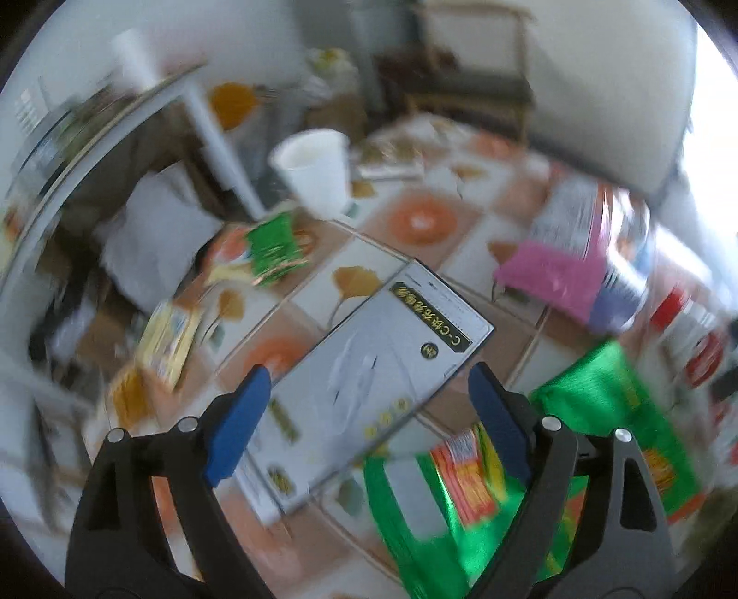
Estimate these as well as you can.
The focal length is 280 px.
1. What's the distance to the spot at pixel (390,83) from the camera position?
1.14 m
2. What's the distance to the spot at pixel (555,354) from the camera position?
0.17 m
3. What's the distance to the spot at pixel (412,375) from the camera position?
0.16 m
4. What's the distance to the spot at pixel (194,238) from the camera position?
1.07 m
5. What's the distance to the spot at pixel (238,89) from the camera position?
1.11 m
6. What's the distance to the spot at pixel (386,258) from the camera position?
0.26 m
